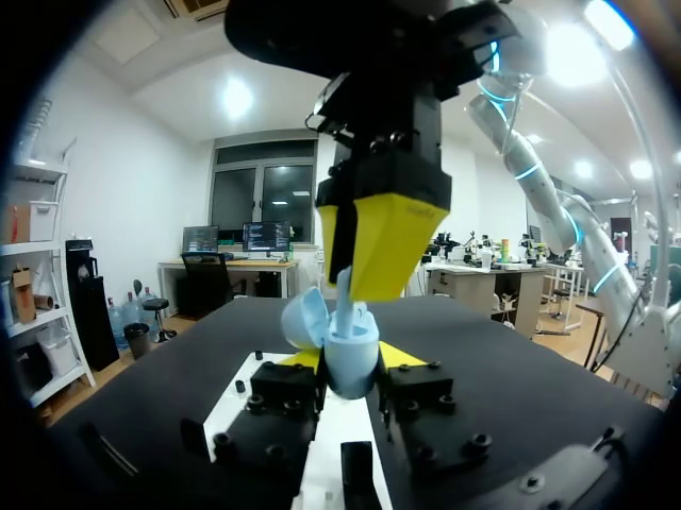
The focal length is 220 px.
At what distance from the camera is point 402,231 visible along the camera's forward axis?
64mm

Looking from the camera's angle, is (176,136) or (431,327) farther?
(176,136)

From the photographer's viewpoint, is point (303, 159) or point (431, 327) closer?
point (431, 327)

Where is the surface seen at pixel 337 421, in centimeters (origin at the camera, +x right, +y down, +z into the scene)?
(-1.2, 15.1, 16.9)

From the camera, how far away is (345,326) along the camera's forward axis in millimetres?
85

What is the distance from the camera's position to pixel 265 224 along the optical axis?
2.29 m

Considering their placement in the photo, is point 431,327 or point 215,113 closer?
point 431,327

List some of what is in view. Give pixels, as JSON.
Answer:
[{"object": "earbud", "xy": [344, 289]}]

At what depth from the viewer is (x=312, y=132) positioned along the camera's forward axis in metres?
2.64

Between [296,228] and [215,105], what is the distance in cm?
188.6

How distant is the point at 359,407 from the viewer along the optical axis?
0.19m

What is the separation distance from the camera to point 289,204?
9.122 feet

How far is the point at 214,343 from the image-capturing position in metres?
0.31

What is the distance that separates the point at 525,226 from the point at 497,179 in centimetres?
87.7

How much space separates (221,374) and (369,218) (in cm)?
28.9

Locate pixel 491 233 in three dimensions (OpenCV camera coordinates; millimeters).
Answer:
(1968, -369, 2675)

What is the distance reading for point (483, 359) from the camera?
10.65 inches

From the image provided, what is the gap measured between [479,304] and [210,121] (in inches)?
133.57
